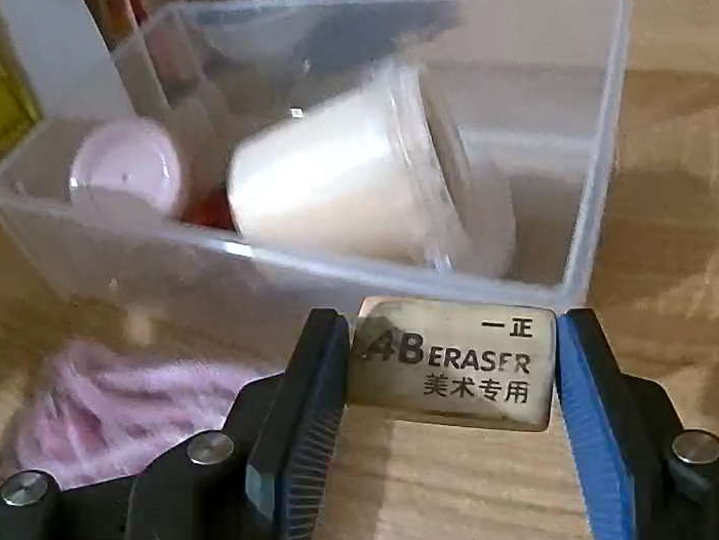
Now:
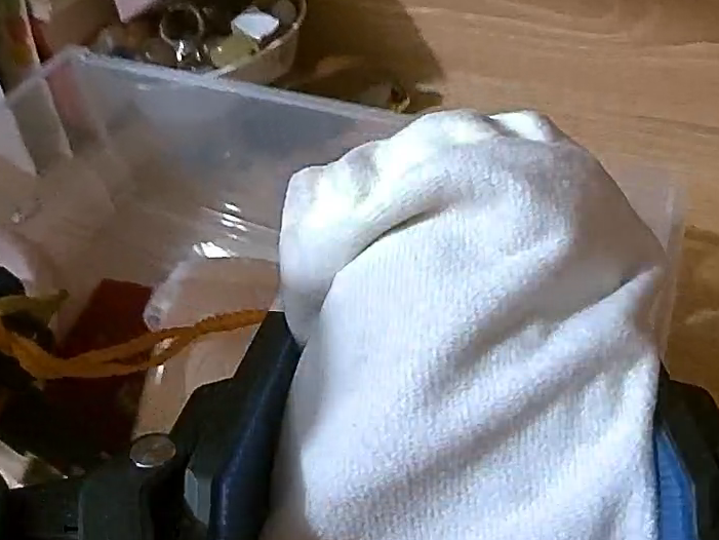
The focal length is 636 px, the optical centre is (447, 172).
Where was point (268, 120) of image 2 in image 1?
[345, 24]
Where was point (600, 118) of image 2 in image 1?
hidden
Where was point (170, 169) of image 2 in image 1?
[259, 87]
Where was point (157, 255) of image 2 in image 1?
hidden
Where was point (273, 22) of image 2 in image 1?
out of view
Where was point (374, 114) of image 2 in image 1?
out of view
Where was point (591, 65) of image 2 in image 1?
out of view
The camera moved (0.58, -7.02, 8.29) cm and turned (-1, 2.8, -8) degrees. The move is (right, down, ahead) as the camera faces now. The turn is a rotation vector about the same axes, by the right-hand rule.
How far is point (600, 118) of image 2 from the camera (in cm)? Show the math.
In image 1: hidden, so can't triangulate
Depth ≈ 31.9 cm
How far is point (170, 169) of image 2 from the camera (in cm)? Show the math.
In image 1: (259, 87)
Lens distortion: too large to triangulate
Depth ≈ 26.6 cm
